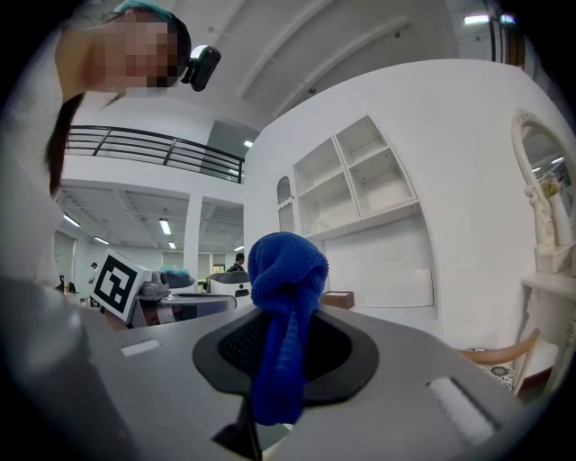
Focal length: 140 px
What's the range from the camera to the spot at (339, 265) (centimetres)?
96 centimetres.
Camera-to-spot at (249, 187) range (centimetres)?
238 centimetres.
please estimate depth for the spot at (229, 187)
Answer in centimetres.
239 centimetres.
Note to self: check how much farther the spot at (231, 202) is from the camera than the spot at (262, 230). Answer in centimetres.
53 centimetres.
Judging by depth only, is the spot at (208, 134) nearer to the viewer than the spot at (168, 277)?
No.
